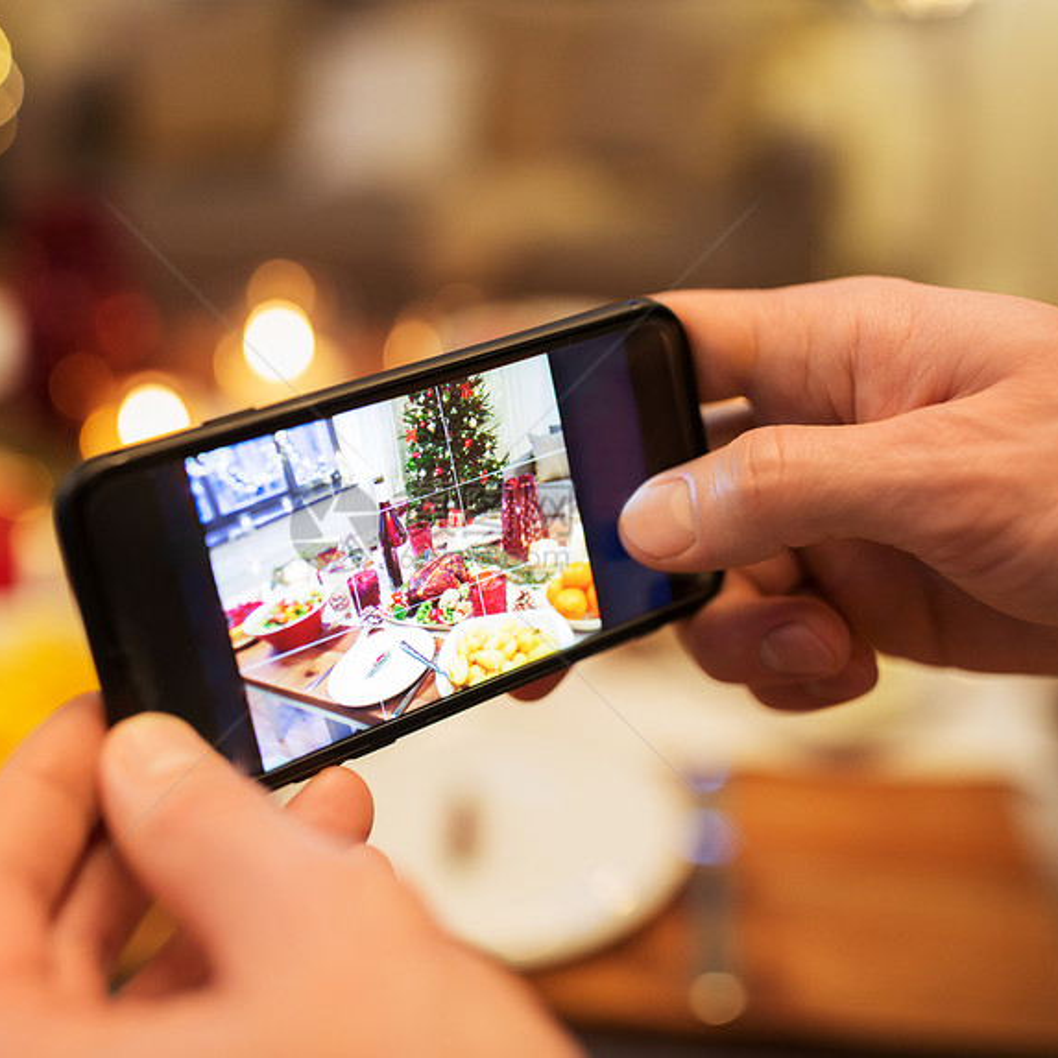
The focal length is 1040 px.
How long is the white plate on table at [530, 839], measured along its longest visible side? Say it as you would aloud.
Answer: Two hundred fifty millimetres
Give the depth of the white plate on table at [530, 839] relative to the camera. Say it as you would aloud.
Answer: Seven hundred forty-four millimetres
